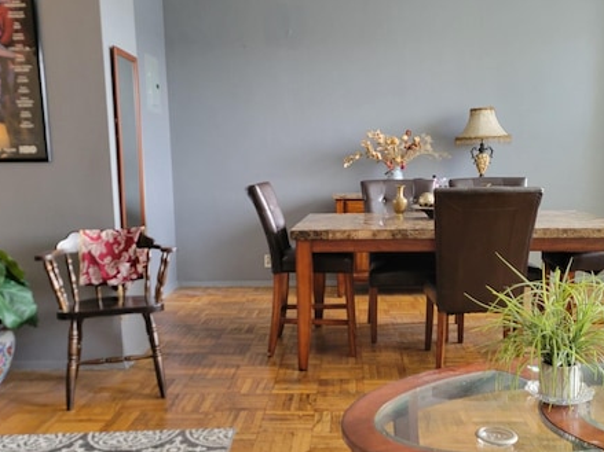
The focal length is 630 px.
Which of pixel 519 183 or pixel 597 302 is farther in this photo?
pixel 519 183

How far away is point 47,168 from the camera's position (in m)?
3.09

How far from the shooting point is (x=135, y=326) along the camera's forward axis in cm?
331

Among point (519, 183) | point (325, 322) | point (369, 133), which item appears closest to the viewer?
point (325, 322)

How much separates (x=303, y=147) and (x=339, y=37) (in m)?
0.89

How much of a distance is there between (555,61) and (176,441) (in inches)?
161

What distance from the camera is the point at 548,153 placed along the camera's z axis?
493 cm

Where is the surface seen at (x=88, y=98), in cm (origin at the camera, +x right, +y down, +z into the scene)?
(-101, -60, 306)

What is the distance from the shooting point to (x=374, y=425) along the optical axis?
133 centimetres

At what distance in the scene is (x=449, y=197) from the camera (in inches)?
102

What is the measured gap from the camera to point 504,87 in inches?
193

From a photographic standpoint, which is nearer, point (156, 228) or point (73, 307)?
point (73, 307)

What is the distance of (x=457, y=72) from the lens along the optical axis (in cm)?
493

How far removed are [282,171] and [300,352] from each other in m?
2.35

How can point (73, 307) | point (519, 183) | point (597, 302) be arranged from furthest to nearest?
point (519, 183) > point (73, 307) > point (597, 302)

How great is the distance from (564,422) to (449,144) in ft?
12.6

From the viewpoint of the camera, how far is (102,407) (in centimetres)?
266

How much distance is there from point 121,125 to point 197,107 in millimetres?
1893

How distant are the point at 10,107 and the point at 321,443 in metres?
2.12

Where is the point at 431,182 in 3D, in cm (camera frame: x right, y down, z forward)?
(84, -29, 407)

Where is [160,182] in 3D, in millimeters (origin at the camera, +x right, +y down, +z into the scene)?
(-1062, -327, 4802)

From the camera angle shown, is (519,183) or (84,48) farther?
(519,183)

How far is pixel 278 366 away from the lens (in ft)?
10.3
